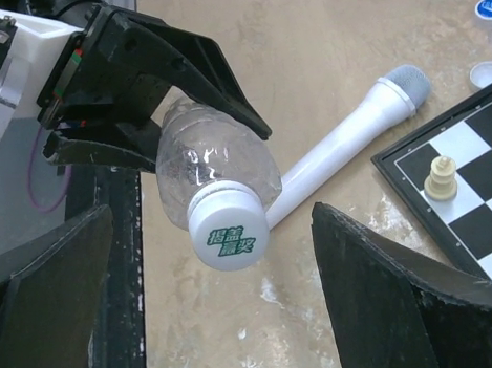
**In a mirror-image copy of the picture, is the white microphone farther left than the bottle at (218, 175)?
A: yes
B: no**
A

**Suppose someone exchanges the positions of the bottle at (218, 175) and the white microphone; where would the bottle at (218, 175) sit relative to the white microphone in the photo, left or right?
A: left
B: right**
B

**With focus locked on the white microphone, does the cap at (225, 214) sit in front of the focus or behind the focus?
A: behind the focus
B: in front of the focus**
B

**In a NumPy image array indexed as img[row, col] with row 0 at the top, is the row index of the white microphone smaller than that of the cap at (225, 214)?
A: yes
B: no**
A

